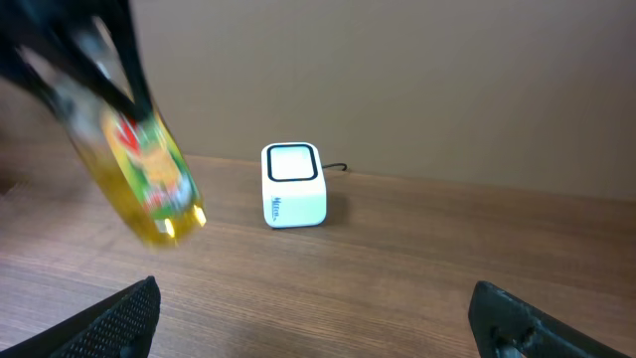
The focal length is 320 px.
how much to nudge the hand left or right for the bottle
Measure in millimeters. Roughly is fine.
left: 123 mm

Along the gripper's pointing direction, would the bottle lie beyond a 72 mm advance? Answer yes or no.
yes

